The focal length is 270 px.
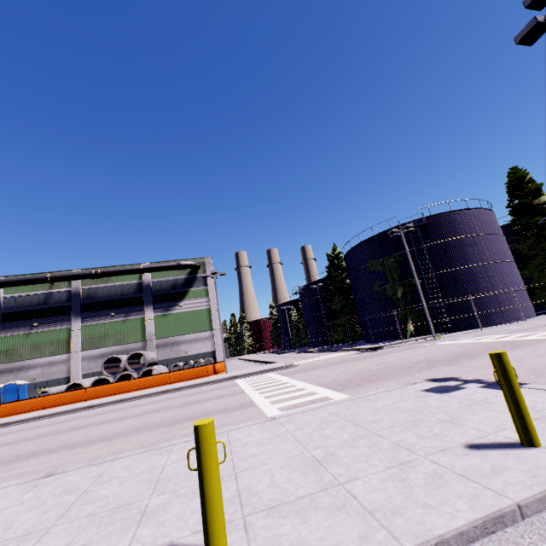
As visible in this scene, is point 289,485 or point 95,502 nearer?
point 289,485

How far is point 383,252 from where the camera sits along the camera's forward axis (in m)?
31.4

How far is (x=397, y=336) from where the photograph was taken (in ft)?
98.3

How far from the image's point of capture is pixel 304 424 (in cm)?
614

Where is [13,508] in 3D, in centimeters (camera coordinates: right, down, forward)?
(-431, 390, 453)

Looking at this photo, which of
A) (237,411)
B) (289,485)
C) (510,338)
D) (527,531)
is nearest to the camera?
(527,531)

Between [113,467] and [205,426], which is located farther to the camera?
[113,467]

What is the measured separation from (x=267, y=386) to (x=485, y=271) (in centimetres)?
2581

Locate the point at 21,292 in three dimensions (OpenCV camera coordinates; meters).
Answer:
(-29.59, 2.26, 32.16)

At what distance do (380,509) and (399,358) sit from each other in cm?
1498

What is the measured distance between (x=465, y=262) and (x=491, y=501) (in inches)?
1204

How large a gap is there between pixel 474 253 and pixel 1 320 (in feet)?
171

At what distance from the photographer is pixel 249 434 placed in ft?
20.1

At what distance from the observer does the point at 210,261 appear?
3772cm

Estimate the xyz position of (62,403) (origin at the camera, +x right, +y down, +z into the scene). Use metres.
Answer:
(-17.28, 10.69, 22.44)

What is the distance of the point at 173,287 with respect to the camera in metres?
36.0

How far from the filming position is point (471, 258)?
27.7 meters

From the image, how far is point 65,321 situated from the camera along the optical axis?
1268 inches

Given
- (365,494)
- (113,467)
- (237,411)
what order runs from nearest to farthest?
(365,494) < (113,467) < (237,411)

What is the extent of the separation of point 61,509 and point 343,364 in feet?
53.7

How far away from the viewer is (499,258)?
28250 mm

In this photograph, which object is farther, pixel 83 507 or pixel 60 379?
pixel 60 379

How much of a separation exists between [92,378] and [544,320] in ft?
144
